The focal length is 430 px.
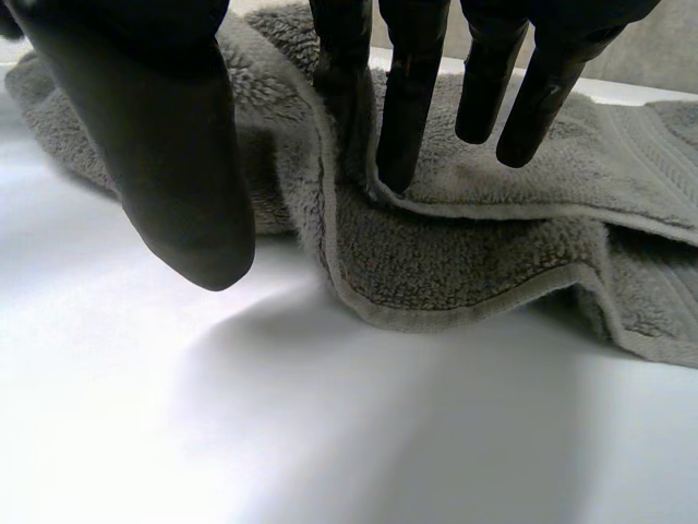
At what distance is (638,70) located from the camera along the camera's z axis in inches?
22.33

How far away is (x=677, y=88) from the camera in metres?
0.547

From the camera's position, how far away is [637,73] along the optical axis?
0.570 m
